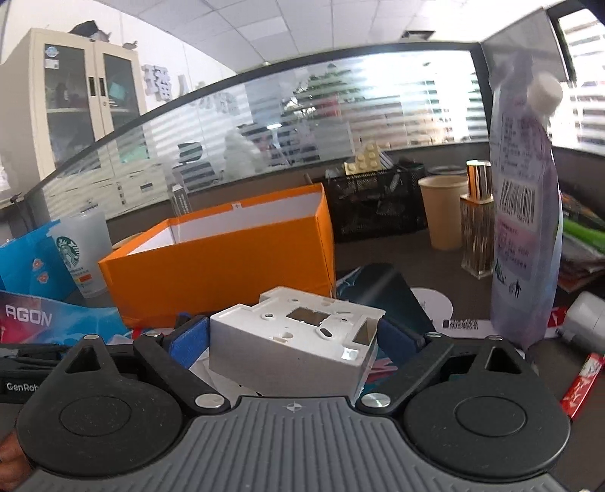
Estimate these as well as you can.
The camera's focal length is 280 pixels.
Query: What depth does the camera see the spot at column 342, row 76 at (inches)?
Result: Estimated at 17.9 inches.
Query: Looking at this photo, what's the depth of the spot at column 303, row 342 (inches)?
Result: That's 4.3 inches.
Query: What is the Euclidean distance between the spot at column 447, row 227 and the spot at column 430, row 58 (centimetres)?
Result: Roughly 35.7 centimetres.
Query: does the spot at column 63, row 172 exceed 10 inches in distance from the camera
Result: yes
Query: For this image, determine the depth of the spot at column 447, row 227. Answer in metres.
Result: I'd estimate 0.332 metres.
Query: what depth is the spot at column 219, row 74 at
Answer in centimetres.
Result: Roughly 348.4 centimetres from the viewpoint.
